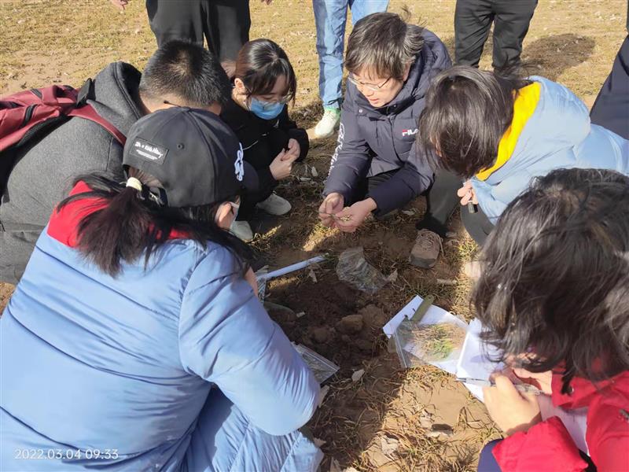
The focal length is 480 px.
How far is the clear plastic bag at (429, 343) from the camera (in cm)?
237.1
